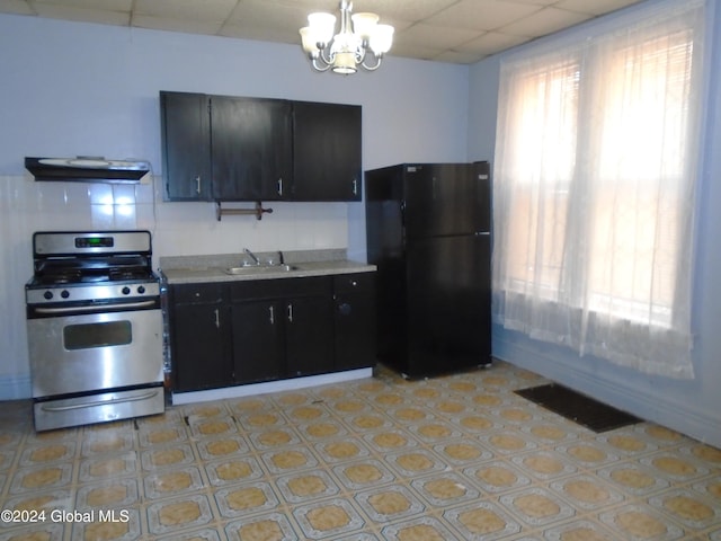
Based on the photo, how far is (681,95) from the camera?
2.98 metres

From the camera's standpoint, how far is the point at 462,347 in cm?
429

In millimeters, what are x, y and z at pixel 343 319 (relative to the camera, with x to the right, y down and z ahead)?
(-129, 363, 4047)

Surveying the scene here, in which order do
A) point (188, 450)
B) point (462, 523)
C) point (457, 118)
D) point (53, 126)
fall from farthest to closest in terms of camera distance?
1. point (457, 118)
2. point (53, 126)
3. point (188, 450)
4. point (462, 523)

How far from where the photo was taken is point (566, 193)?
3.77 m

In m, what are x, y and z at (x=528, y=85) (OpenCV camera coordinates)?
(1.25, -1.37, 4.05)

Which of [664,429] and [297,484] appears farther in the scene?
[664,429]

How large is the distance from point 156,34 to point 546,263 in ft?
10.6

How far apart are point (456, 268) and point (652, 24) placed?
199cm

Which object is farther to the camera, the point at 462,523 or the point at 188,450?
the point at 188,450

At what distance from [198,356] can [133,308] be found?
549 mm

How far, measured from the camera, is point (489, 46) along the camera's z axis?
14.2ft

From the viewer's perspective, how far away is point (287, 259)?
438cm

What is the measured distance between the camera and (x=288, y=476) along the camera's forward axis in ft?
8.92

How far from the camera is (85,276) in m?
3.54

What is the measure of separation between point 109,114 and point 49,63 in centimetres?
47

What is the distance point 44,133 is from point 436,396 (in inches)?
126

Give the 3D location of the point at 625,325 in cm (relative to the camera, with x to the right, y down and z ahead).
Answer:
(164, 34, 337)

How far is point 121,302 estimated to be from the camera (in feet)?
10.9

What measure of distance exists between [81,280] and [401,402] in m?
2.19

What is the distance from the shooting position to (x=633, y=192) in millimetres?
3268

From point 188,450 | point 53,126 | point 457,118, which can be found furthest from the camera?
point 457,118
